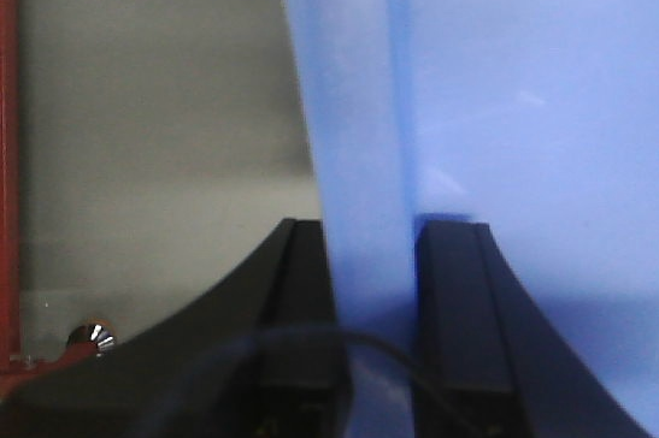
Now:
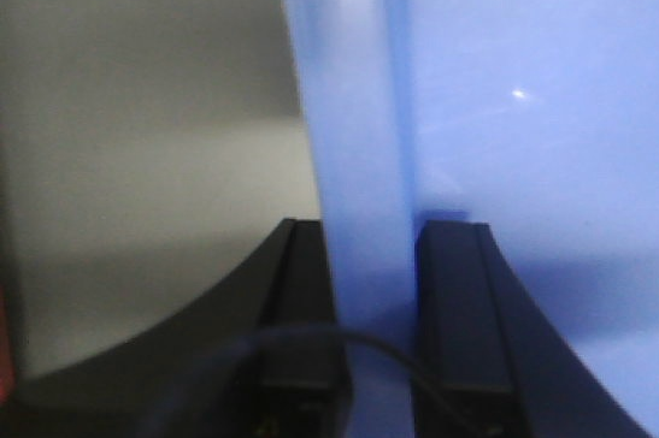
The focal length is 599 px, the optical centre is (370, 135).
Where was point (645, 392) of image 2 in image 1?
[651, 399]
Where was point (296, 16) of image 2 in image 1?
[299, 17]
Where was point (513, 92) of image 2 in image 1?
[519, 94]
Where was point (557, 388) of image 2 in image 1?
on the gripper
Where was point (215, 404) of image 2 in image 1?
on the gripper
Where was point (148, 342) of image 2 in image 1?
on the gripper
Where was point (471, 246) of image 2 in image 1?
on the gripper
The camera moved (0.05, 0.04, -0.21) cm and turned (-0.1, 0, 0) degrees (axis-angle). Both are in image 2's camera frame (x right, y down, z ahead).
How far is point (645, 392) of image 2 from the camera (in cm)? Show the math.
In image 1: (651, 399)
Lens distortion: small
Without the rotation = (651, 399) rotated by (0.1, 0, 0) degrees = (651, 398)
Parallax in x = 651 - 645 = 6 px, too small to triangulate
Depth by eye ≈ 14.7 cm
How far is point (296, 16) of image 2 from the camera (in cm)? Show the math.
In image 1: (299, 17)
Lens distortion: small
Without the rotation = (299, 17) rotated by (0.1, 0, 0) degrees = (299, 16)
Parallax in x = 299 - 296 = 3 px, too small to triangulate
Depth by eye ≈ 7.7 cm
